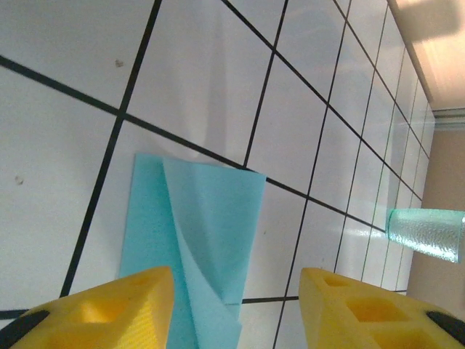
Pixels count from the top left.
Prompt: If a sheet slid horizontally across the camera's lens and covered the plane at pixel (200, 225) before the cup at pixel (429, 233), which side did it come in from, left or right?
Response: Left

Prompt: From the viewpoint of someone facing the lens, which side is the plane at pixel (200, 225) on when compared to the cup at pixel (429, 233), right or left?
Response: Right

